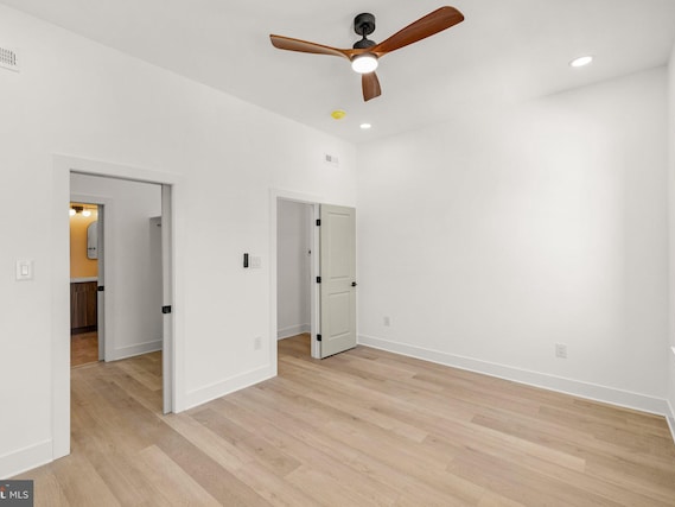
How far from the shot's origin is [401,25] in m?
2.34

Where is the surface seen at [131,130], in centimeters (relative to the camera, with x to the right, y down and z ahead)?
(-167, -100, 267)

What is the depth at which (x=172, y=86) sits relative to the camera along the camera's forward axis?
292cm

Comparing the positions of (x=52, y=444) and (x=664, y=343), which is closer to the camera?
(x=52, y=444)

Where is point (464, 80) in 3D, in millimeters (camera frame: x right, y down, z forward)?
(1187, -1624, 3154)

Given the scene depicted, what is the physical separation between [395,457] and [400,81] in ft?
10.3

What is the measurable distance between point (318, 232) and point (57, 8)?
3.07 metres

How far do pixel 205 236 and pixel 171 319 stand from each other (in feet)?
2.66

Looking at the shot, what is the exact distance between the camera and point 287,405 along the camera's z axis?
3.09 metres

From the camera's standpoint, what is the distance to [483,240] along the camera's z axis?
3898 mm

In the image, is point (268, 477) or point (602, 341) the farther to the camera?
point (602, 341)

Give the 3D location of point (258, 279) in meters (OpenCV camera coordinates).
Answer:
(-0.87, 0.28, 3.62)

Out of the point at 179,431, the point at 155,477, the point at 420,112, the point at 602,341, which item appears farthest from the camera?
the point at 420,112

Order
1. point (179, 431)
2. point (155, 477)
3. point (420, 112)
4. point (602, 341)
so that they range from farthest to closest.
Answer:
1. point (420, 112)
2. point (602, 341)
3. point (179, 431)
4. point (155, 477)

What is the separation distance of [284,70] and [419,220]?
8.05 ft

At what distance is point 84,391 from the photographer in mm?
3316

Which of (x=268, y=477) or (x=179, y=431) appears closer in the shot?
(x=268, y=477)

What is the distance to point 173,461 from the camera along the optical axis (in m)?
2.25

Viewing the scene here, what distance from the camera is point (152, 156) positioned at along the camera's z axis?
9.17 feet

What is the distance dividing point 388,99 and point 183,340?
10.2 feet

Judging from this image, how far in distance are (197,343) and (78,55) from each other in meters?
2.46

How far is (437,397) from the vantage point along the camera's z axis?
3.29 metres

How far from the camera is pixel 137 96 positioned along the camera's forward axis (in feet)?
8.88
